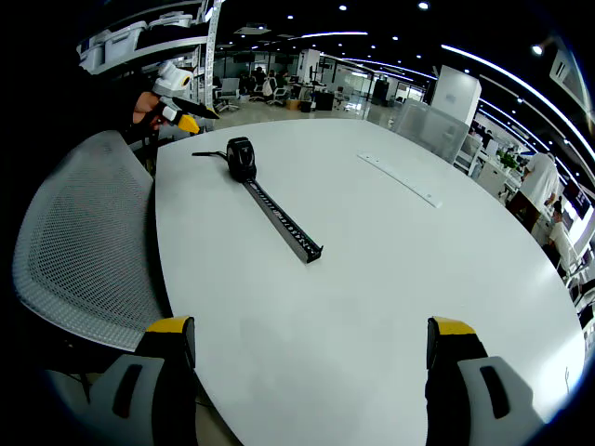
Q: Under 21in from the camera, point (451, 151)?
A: No.
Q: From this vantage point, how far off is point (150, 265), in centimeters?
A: 24.7cm.
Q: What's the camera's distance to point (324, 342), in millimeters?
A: 200mm.
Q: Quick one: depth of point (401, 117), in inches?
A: 40.8in.
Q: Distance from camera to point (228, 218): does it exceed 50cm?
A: No.
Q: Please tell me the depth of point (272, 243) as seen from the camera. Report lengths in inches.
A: 11.7in.
